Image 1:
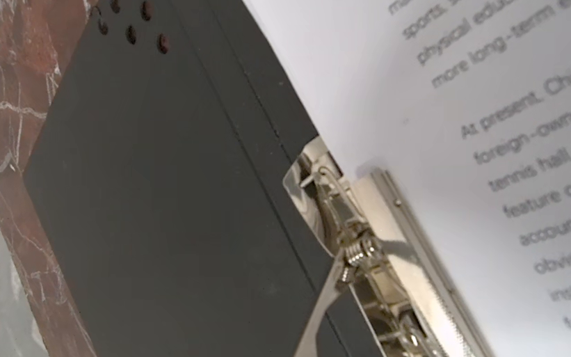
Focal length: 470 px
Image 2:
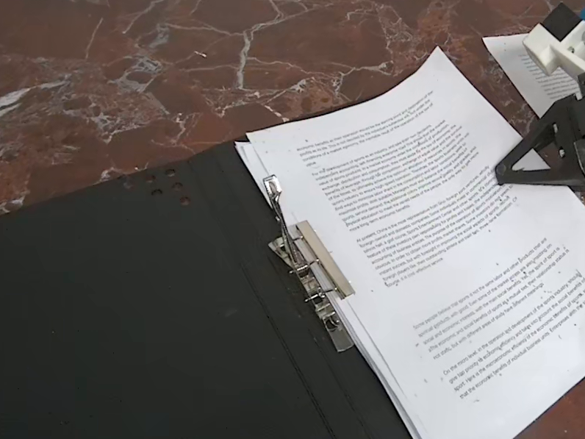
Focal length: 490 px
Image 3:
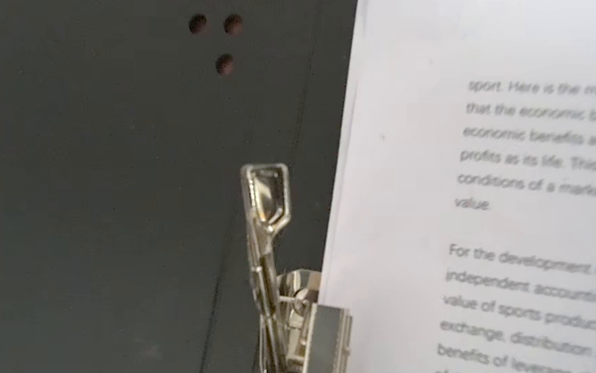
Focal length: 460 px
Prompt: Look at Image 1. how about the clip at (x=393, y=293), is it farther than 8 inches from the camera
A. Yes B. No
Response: B. No

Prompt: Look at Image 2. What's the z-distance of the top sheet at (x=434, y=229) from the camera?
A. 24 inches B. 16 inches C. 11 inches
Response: B. 16 inches

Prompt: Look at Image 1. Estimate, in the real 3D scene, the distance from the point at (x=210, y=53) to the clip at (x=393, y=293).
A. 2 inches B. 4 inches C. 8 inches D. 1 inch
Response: B. 4 inches

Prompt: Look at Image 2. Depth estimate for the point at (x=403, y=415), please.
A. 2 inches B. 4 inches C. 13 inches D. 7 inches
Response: C. 13 inches

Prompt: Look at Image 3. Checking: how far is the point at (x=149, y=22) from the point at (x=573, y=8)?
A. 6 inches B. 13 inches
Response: A. 6 inches

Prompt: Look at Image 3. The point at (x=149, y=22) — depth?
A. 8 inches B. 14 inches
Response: A. 8 inches

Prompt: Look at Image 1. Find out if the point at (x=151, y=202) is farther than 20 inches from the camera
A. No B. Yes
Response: A. No

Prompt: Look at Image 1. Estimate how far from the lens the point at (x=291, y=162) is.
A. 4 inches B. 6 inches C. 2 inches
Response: B. 6 inches

